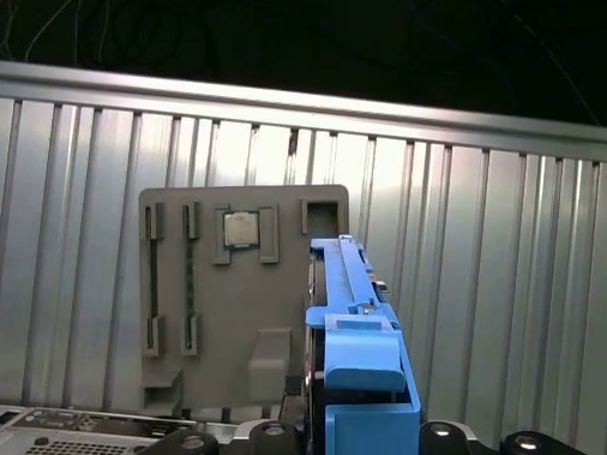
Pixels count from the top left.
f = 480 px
Q1. What is the direct line distance between the point at (222, 115) and the grey tray at (206, 319), in metres?
A1. 0.204 metres.

Q2. how much farther is the grey tray at (206, 319) compared to the disk at (359, 327)
In metres, please.
A2. 0.359 metres.

Q3. How far from the camera would you say the point at (222, 115) is, in metres?
A3. 0.481 metres.

Q4. Order the point at (412, 423) and the point at (7, 88) by distance to the camera: which is closest?
A4. The point at (412, 423).

